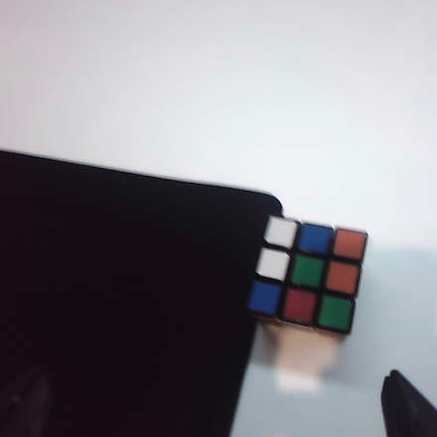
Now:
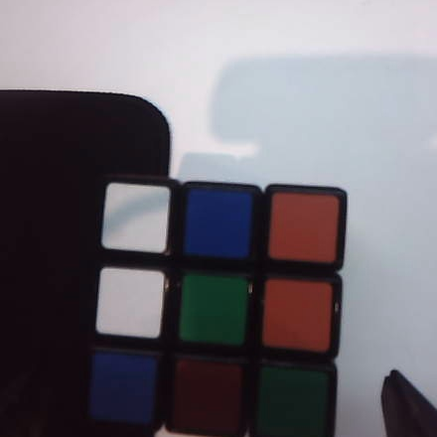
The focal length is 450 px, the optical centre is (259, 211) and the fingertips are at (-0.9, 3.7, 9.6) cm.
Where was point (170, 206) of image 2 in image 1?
[296, 230]
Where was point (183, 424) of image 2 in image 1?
[287, 316]
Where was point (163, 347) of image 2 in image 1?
[283, 283]
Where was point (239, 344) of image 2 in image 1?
[316, 286]
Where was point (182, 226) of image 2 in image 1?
[299, 238]
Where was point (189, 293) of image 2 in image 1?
[297, 263]
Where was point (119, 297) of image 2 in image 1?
[269, 261]
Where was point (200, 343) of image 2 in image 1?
[300, 284]
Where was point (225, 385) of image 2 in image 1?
[308, 301]
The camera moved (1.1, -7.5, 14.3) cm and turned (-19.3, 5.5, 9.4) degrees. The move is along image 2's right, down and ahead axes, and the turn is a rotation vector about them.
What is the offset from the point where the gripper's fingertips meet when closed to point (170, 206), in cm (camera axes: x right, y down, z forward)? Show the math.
In image 1: (296, 230)
Lens distortion: small
Without the rotation = (296, 230) rotated by (19.3, -5.5, -9.4) degrees = (243, 72)
Parallax in y = 72 - 206 = -134 px
Pixels from centre = 72 - 211 = -139 px
Depth = (focal length · move down - pixels from centre · move ahead) / parallax = (450 · (-7.5) - (-139) · 14.3) / (-134) = (-3375 - (-1987.7)) / (-134) = -1387.3 / (-134) = 10.4 cm
Right of the camera = (x - centre x) · depth / focal length = (170 - 259) · 10.4 / 450 = -2.1 cm
Down from the camera = (y - centre y) · depth / focal length = (206 - 211) · 10.4 / 450 = -0.1 cm
From the fingertips = (right, down, depth) - fingertips = (-2.1, -0.1, 10.4) - (-0.9, 3.7, 9.6) = (-1.2, -3.8, 0.8) cm
Would closing now pinch that exact spot? no
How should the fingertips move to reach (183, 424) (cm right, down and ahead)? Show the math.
In image 1: (287, 316)
Lens distortion: small
Without the rotation = (287, 316) rotated by (19.3, -5.5, -9.4) degrees = (247, 161)
Parallax in y = 161 - 424 = -263 px
Pixels from centre = 161 - 211 = -50 px
Depth = (focal length · move down - pixels from centre · move ahead) / parallax = (450 · (-7.5) - (-50) · 14.3) / (-263) = (-3375 - (-715)) / (-263) = -2660 / (-263) = 10.1 cm
Right of the camera = (x - centre x) · depth / focal length = (183 - 259) · 10.1 / 450 = -1.7 cm
Down from the camera = (y - centre y) · depth / focal length = (424 - 211) · 10.1 / 450 = 4.8 cm
From the fingertips = (right, down, depth) - fingertips = (-1.7, 4.8, 10.1) - (-0.9, 3.7, 9.6) = (-0.8, 1.1, 0.5) cm
Would closing now pinch that exact spot? maybe
